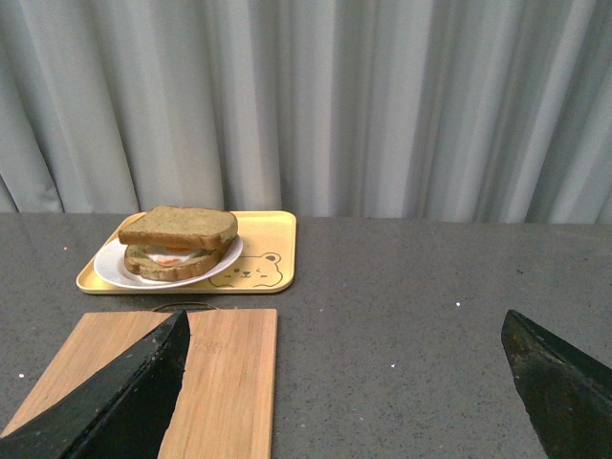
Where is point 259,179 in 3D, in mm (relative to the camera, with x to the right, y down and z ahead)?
(-86, -101, 701)

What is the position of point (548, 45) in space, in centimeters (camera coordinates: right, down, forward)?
(37.2, -29.1, 58.0)

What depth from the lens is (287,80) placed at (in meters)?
0.640

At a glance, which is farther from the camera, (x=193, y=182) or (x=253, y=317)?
(x=193, y=182)

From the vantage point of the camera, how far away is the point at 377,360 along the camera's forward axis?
0.428 metres

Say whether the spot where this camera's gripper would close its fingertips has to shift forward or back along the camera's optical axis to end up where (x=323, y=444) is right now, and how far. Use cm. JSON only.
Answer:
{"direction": "forward", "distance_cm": 24.4}

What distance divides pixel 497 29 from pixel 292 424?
0.606 metres

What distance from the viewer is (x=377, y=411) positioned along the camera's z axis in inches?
14.71

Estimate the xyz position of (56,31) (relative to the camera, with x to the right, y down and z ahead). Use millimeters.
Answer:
(-366, -298, 554)

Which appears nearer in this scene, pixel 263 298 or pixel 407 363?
pixel 407 363

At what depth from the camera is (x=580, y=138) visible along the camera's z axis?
25.12 inches

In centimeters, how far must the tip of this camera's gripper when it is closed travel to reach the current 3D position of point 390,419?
31.8

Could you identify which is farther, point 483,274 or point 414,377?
point 483,274

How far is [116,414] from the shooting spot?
68mm

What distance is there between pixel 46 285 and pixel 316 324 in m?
0.403

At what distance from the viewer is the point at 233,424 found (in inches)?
13.76

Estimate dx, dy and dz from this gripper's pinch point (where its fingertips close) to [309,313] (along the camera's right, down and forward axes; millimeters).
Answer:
(-4, 80, 396)

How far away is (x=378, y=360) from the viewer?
42.7cm

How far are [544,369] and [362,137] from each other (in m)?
0.640

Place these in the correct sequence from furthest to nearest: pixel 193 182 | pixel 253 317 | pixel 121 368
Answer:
1. pixel 193 182
2. pixel 253 317
3. pixel 121 368

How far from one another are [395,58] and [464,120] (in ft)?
0.523

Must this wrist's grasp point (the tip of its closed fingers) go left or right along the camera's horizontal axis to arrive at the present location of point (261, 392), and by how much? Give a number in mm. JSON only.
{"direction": "left", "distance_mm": 52}

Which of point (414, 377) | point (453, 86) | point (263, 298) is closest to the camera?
point (414, 377)

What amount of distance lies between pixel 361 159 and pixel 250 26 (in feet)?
0.956

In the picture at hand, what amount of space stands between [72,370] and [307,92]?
0.517 meters

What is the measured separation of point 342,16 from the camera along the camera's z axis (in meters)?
0.575

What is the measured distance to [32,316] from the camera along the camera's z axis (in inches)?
19.57
